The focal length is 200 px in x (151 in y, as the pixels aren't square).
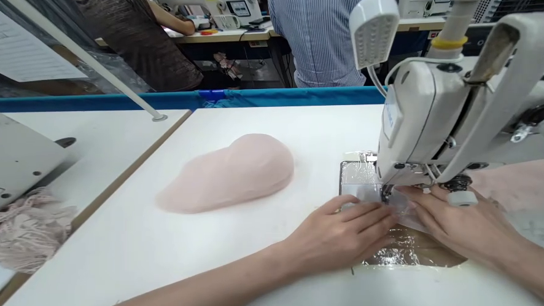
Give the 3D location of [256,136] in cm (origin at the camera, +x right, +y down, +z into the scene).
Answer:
(-2.1, -3.6, 36.4)

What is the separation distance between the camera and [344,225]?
0.575 feet

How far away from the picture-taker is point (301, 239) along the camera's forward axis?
190mm

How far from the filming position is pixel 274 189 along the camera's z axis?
0.981 feet

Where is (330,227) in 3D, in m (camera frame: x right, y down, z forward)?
(0.057, 0.098, 0.179)

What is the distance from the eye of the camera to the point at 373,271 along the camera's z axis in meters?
0.176

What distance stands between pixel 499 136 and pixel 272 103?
595 mm

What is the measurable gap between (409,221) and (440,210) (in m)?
0.053

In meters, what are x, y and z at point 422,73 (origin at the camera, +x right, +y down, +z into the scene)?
(0.082, -0.059, 0.099)

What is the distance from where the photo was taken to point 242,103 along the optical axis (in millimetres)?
688

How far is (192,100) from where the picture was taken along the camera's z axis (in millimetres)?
710

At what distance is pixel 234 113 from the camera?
21.36 inches

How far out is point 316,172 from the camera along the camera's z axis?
320 millimetres

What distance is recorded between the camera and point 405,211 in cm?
22.0
